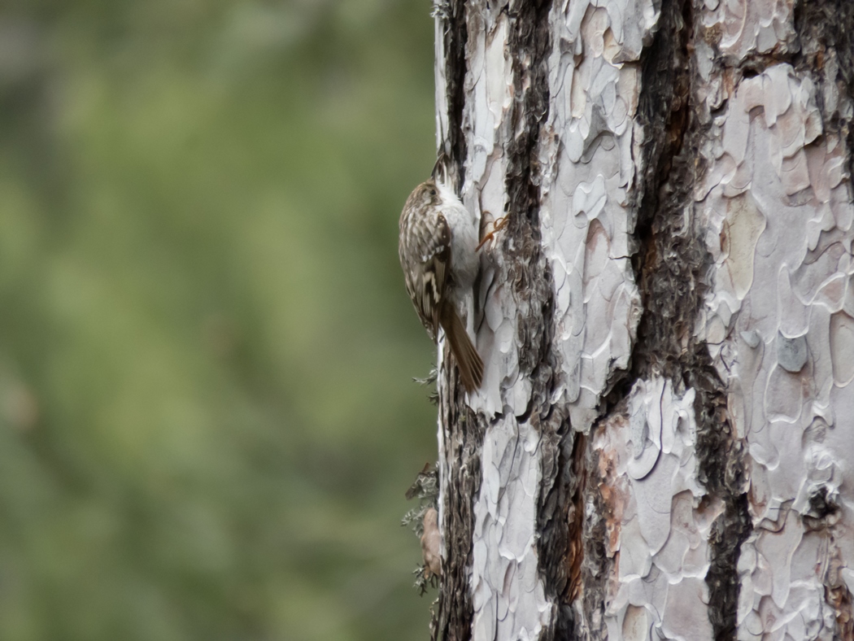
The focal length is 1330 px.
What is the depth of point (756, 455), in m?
0.51
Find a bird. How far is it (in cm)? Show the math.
Position in the image: (442, 266)
Edge pixels: (439, 158), (466, 390)
Apparent size = √((466 - 439)² + (390 - 158)²) = 234 px
Real size ≈ 12.0 cm
Depth = focal length · real size / apparent size = 1330 · 12.0 / 234 = 68.2 cm
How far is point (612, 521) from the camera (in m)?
0.54
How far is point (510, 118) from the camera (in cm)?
57.2
